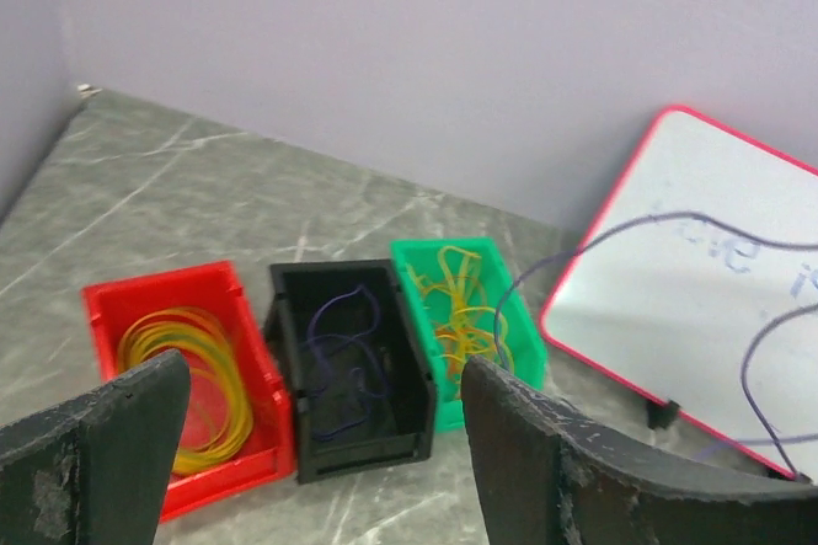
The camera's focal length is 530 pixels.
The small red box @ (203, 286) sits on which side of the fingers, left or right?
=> left
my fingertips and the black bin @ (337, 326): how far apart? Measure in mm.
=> 391 mm
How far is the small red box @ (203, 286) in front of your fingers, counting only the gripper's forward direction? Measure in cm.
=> 21.3 cm
